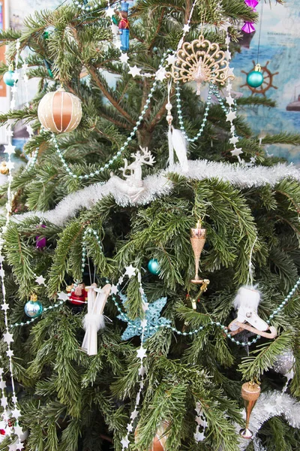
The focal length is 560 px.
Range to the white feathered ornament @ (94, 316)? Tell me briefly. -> It's roughly 102.3 centimeters from the lens.
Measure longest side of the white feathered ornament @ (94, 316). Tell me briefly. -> About 12.3 centimeters.
